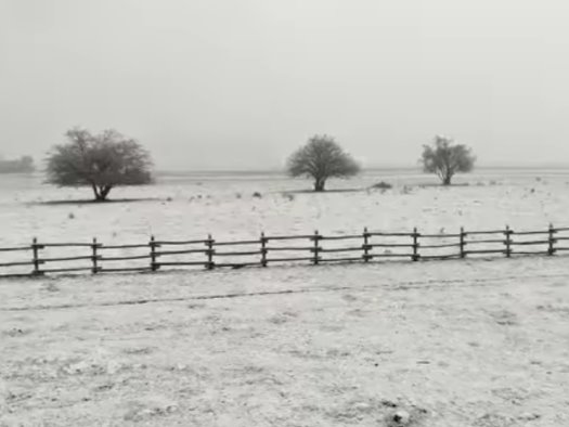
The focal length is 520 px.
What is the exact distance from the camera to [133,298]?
14.4 metres

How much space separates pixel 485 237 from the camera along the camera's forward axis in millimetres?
25386

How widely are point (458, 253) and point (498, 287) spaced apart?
5629mm

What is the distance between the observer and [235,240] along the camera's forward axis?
25531mm

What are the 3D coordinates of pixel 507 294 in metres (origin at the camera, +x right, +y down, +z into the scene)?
(6.25, 2.26, 14.22)

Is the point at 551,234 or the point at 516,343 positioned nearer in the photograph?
the point at 516,343

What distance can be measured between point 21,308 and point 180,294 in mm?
4045

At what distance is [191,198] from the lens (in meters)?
48.6

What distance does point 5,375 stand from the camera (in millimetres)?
8951

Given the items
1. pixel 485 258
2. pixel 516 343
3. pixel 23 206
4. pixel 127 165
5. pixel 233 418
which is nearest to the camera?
pixel 233 418

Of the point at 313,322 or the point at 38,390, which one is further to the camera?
the point at 313,322

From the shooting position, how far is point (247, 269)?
18.4 m

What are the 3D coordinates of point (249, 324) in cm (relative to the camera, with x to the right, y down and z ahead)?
(-78, 253, 1179)

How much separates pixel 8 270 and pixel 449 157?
66.1 m

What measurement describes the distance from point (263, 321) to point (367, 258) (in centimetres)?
820

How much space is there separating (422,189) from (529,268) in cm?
3964

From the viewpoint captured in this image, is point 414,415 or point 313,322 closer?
point 414,415

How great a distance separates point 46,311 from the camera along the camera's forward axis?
13.2 metres

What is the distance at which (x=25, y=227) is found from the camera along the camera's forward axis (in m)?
30.2

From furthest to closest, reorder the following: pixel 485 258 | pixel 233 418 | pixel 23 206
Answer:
pixel 23 206 > pixel 485 258 > pixel 233 418

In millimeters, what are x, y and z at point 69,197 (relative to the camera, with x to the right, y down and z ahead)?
(-22315, -1637, 54456)

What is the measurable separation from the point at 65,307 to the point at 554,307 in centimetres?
1249

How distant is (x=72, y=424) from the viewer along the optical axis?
23.5ft
